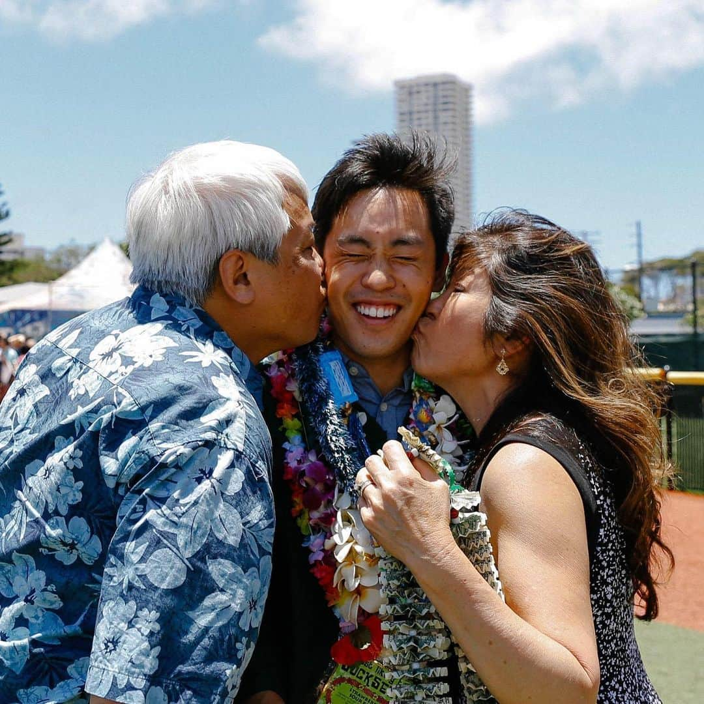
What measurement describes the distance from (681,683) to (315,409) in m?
3.65

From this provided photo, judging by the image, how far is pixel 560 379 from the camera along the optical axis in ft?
7.65

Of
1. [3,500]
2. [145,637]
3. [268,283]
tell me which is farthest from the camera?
[268,283]

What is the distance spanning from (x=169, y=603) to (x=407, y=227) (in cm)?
163

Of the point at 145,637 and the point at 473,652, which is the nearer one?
the point at 145,637

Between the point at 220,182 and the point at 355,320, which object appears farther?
the point at 355,320

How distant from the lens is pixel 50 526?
5.45 ft

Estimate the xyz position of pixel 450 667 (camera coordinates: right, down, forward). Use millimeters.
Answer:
(250, 804, 2086)

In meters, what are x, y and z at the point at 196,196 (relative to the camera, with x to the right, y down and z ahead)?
(-0.37, -0.37, 1.93)

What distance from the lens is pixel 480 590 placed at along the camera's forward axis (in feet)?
6.12

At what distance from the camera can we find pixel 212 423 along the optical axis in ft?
5.20

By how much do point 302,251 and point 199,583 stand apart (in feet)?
3.35

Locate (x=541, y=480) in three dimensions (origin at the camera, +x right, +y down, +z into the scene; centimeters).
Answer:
(46, 32, 200)

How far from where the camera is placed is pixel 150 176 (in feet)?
6.81

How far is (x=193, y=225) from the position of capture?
1927 millimetres

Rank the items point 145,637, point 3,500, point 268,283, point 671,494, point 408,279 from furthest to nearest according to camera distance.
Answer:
point 671,494
point 408,279
point 268,283
point 3,500
point 145,637

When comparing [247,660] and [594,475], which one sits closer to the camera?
[247,660]

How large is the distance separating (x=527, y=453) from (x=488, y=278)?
665 millimetres

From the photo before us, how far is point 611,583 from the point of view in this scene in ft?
7.22

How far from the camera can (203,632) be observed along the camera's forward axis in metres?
1.50

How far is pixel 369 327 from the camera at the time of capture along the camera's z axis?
2742 millimetres

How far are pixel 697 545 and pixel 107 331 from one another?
7.42 metres

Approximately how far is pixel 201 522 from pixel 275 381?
1182 mm
